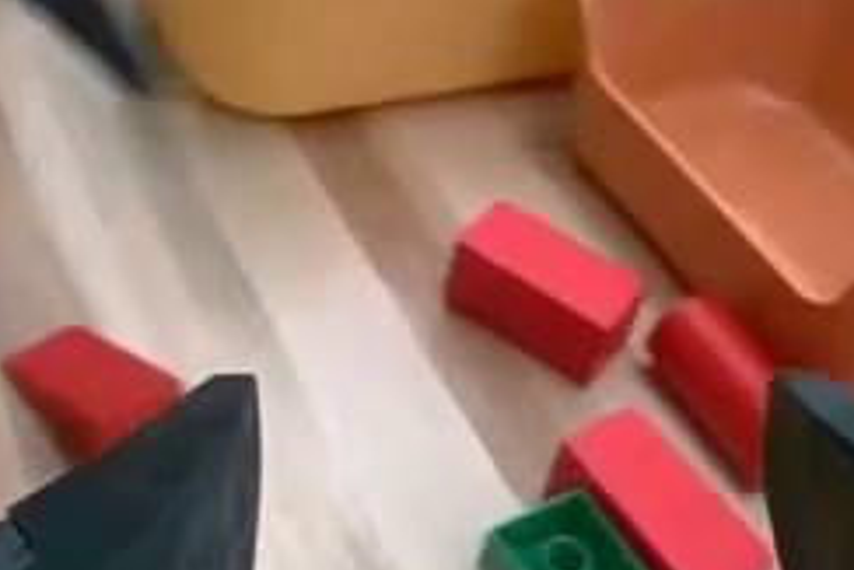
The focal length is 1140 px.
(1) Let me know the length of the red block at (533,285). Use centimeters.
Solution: 6.2
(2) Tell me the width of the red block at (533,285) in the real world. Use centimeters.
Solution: 4.0
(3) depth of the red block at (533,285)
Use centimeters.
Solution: 37.0
